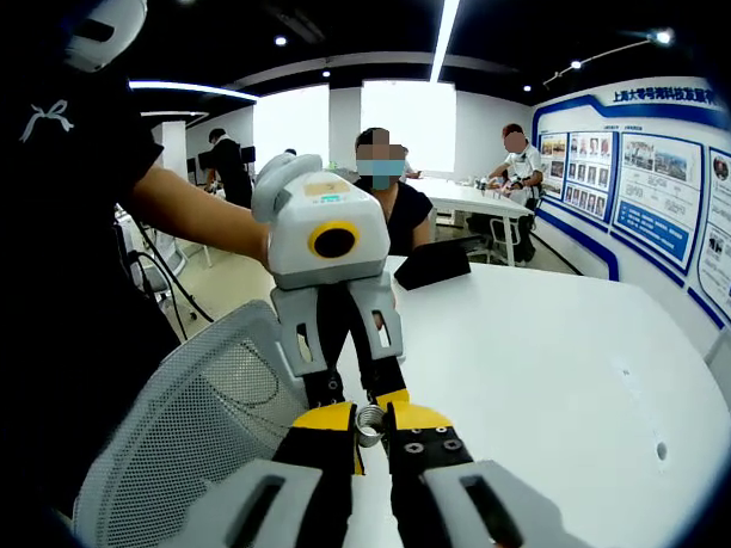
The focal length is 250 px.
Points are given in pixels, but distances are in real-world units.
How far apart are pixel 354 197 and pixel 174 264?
2.090m

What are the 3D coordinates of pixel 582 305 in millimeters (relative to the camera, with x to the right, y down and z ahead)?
(603, 79, 506)

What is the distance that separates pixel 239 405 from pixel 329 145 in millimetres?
4716

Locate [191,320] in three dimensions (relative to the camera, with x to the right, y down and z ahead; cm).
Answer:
(-141.5, 35.9, 167.2)

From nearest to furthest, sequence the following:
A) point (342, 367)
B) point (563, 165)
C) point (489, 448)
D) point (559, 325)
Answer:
1. point (489, 448)
2. point (342, 367)
3. point (559, 325)
4. point (563, 165)

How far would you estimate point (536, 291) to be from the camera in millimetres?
575

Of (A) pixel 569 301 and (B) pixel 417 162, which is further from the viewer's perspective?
(B) pixel 417 162

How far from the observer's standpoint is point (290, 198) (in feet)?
0.430

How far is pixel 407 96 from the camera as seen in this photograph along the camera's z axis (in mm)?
3578

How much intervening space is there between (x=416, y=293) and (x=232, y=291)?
2055 mm

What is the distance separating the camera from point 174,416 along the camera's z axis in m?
0.162

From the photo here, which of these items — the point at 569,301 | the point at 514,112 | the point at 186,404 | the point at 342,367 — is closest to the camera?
the point at 186,404

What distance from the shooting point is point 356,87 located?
364.7cm

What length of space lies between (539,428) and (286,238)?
15.02 inches

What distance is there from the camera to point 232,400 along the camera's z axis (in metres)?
0.228

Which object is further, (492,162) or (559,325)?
(492,162)

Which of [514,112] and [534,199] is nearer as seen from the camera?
[534,199]

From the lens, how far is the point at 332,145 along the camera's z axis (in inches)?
164.21

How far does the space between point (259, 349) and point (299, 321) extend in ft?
0.524

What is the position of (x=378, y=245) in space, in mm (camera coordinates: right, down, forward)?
(7, -17, 151)

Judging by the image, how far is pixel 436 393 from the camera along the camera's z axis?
32.3cm

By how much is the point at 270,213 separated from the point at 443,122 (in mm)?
4600

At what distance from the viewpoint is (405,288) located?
59.9 cm
